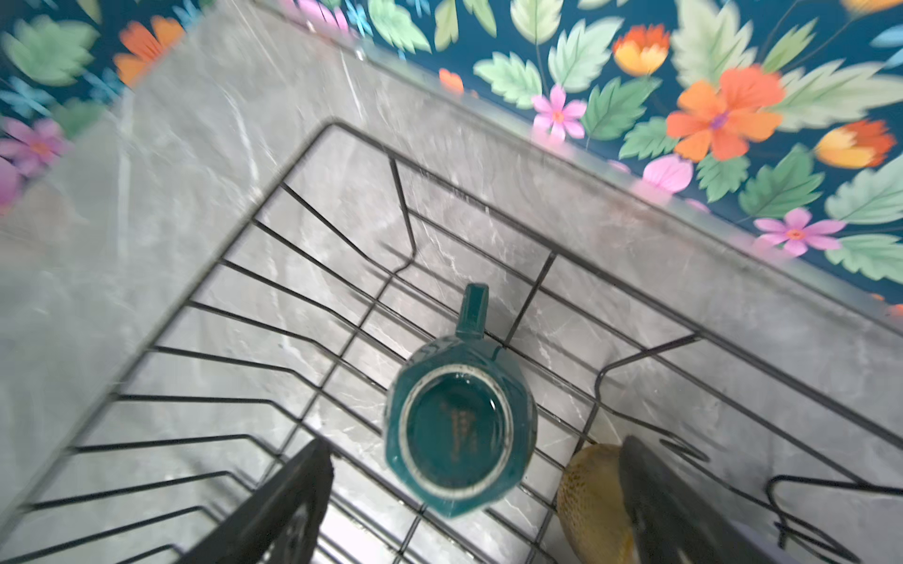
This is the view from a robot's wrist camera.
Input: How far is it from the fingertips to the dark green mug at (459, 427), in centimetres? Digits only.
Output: 3.6
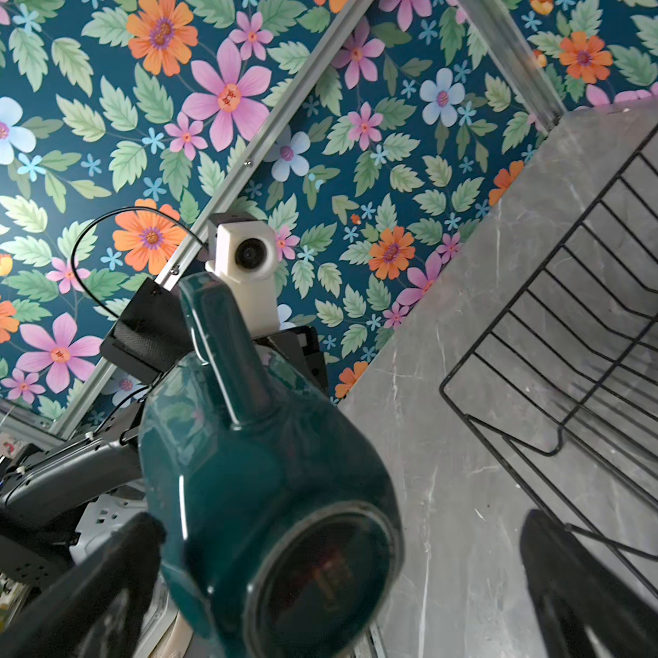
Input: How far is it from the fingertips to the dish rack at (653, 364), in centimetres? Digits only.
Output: 39.5
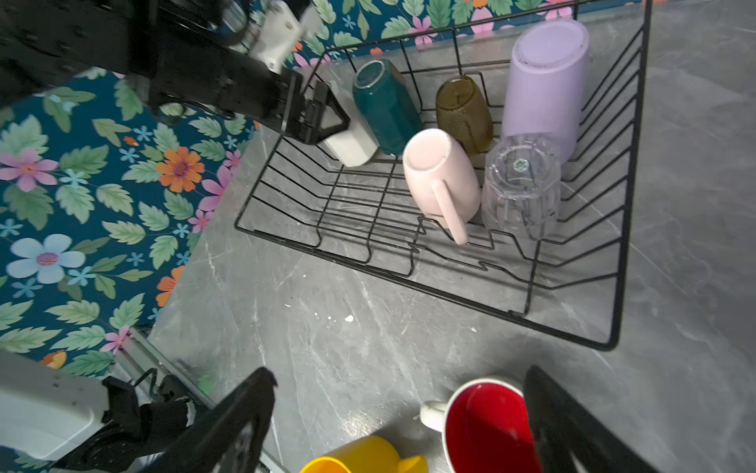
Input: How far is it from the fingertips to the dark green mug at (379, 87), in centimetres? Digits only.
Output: 33.2
